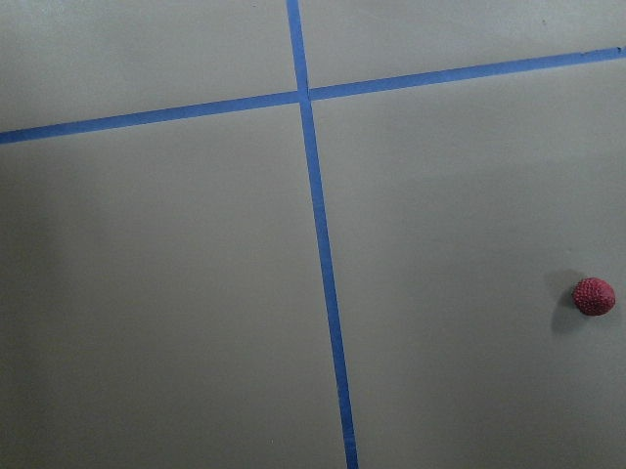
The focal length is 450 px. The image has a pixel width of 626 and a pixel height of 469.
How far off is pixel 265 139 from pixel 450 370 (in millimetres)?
254

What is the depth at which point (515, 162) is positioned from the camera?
383 mm

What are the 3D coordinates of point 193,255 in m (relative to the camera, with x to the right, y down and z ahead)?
(-0.103, 0.016, 0.390)

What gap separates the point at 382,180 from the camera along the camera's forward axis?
385 millimetres

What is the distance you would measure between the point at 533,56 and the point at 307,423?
36.6 cm

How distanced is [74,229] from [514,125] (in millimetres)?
383

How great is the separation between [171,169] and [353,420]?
0.27 meters

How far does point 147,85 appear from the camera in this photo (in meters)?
0.38

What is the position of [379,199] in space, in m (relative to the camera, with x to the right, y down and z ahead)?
(0.056, -0.032, 0.386)

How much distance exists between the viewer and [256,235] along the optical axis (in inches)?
15.31

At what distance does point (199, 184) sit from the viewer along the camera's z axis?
38.7 cm

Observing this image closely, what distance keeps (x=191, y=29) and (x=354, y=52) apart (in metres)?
0.14

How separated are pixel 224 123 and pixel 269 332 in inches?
7.19

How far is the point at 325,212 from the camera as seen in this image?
387 mm

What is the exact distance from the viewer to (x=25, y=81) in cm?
38.6

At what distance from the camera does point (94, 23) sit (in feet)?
1.26

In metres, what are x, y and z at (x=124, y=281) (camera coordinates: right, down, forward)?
(-0.163, 0.039, 0.392)

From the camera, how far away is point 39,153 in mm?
388
